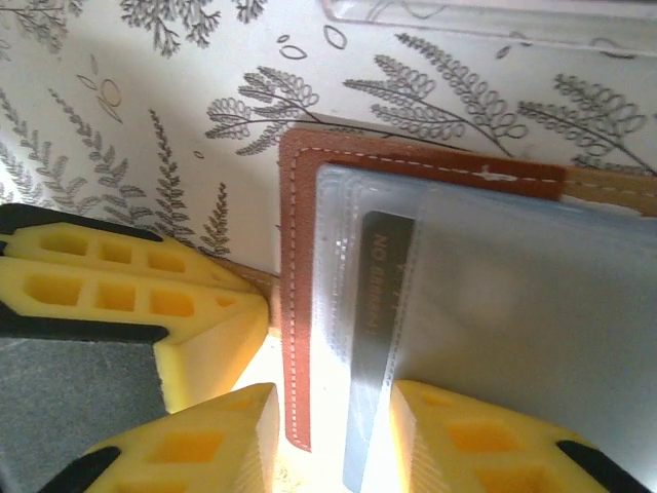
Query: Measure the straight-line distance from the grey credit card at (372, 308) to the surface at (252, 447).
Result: Approximately 4.1 centimetres.
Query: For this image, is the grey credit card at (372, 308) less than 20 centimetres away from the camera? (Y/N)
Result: Y.
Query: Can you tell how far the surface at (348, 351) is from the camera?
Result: Approximately 10.5 centimetres.
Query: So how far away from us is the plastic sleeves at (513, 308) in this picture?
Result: Approximately 7.7 centimetres.
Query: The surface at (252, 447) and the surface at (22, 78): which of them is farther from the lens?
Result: The surface at (22, 78).
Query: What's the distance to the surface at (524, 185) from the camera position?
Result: Approximately 7.3 centimetres.
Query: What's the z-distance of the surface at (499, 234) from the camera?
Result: Approximately 7.3 centimetres.
